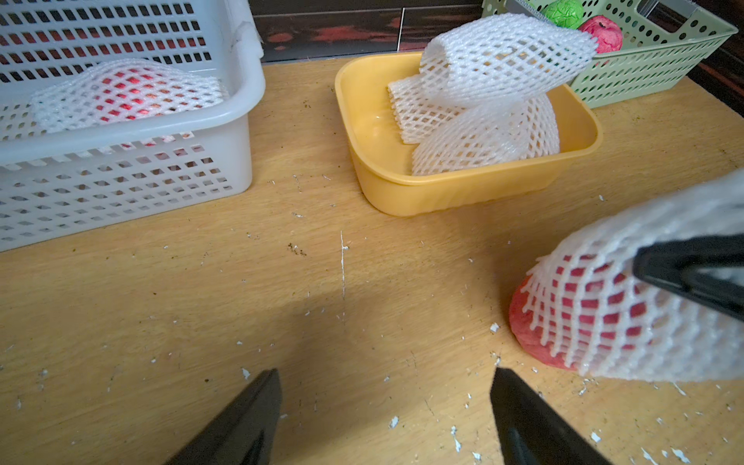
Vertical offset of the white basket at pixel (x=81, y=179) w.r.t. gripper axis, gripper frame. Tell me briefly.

4.4 centimeters up relative to the gripper axis.

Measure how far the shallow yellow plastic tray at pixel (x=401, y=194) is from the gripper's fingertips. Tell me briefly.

approx 14.6 centimeters

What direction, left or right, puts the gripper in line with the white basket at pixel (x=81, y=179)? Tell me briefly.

The white basket at pixel (x=81, y=179)? left.

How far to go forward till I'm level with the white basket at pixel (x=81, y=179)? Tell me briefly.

Around 9.8 centimeters forward.

